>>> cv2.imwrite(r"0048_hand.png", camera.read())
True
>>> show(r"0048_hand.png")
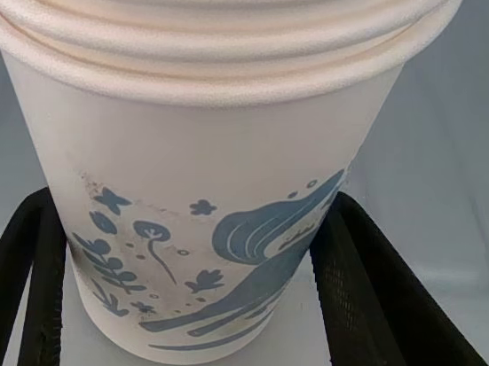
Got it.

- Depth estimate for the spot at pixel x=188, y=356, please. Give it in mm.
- 140 mm
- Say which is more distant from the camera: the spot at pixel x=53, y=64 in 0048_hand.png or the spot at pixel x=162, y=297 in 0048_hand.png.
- the spot at pixel x=162, y=297 in 0048_hand.png
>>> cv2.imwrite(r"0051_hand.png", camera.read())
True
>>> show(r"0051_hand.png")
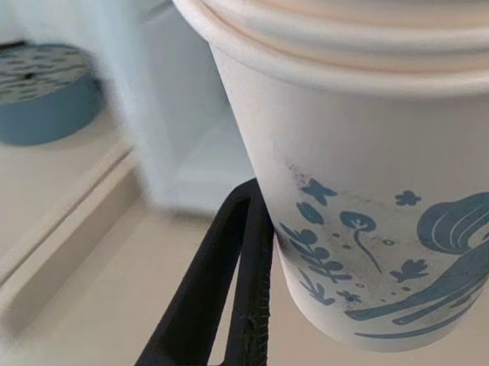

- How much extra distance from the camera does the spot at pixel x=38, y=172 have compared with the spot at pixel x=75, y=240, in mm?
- 110 mm
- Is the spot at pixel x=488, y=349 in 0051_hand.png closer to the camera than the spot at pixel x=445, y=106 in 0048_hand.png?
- nope
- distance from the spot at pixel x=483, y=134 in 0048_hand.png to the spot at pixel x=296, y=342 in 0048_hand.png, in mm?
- 105 mm
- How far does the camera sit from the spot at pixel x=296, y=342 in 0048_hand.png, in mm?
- 156 mm
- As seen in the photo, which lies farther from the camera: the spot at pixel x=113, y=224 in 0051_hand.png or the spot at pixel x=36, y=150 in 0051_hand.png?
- the spot at pixel x=36, y=150 in 0051_hand.png
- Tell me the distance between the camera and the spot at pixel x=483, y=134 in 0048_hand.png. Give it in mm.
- 214 mm
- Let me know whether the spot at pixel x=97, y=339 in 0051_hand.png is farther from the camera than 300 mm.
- yep
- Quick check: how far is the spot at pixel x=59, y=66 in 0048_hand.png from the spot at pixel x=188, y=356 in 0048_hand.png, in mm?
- 92 mm
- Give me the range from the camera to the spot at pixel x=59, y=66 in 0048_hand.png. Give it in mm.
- 69 mm
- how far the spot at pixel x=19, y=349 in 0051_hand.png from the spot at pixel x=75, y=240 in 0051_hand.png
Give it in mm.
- 88 mm
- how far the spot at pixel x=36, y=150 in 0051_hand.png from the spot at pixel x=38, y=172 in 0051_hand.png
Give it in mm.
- 37 mm
